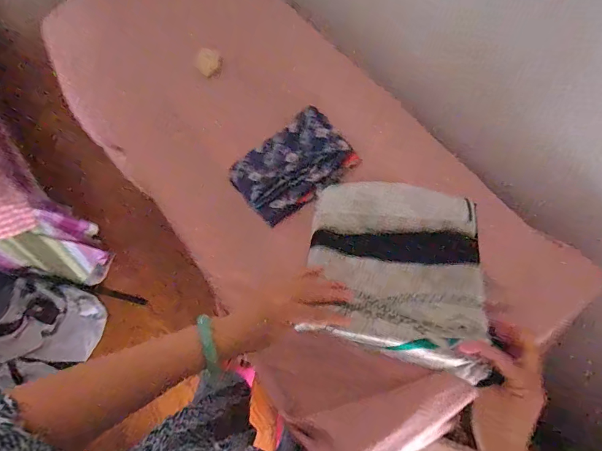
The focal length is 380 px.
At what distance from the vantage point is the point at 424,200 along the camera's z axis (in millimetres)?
551

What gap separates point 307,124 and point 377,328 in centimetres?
33.8

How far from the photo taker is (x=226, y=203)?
627 millimetres

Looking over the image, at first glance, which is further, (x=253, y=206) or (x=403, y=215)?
(x=253, y=206)

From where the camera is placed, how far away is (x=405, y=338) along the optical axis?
45.6 cm

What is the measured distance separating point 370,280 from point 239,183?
27.4 cm

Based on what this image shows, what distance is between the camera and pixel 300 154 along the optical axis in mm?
619

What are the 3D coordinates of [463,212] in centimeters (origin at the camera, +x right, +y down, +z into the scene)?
(22.8, -1.9, 53.4)

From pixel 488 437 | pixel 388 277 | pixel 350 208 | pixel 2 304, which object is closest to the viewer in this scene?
pixel 2 304

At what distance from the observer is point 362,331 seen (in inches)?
18.22

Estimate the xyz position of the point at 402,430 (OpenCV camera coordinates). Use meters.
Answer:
(0.127, 0.256, 0.473)

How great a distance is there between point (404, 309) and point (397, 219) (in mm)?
139

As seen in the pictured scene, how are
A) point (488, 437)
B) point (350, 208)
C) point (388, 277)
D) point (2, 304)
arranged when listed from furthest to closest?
point (350, 208), point (388, 277), point (488, 437), point (2, 304)

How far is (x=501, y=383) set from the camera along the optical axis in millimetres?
415

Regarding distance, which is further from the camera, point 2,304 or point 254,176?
point 254,176

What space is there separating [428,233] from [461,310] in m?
0.117

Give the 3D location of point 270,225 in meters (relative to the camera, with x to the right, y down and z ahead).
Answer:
(-0.048, -0.001, 0.602)

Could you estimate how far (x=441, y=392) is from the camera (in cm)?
46.8

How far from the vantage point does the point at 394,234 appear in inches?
21.85

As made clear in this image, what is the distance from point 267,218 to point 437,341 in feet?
1.000

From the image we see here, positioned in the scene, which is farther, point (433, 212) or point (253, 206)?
point (253, 206)

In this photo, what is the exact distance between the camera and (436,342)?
1.454ft

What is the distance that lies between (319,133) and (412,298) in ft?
0.966
